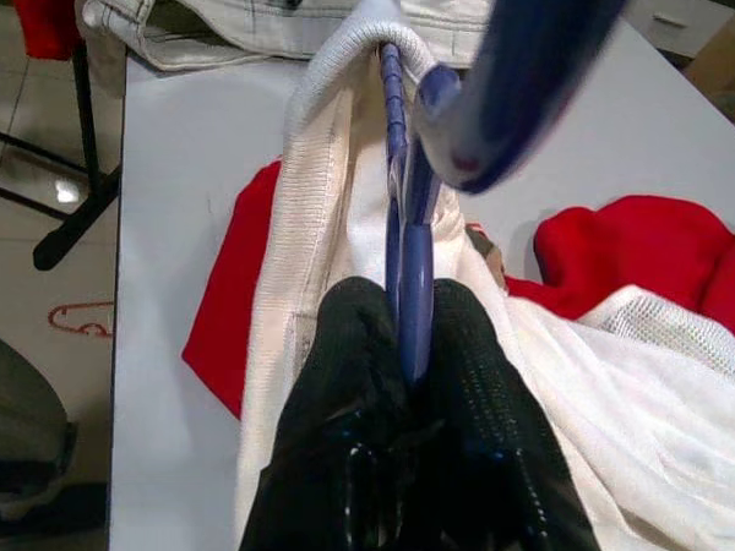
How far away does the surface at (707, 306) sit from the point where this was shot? around 336 millimetres
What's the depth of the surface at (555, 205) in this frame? around 379 millimetres
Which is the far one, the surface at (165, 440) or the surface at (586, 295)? the surface at (586, 295)
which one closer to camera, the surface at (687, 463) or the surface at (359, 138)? the surface at (359, 138)
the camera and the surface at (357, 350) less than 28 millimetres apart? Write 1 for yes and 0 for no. 0
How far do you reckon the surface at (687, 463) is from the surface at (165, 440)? around 218 millimetres
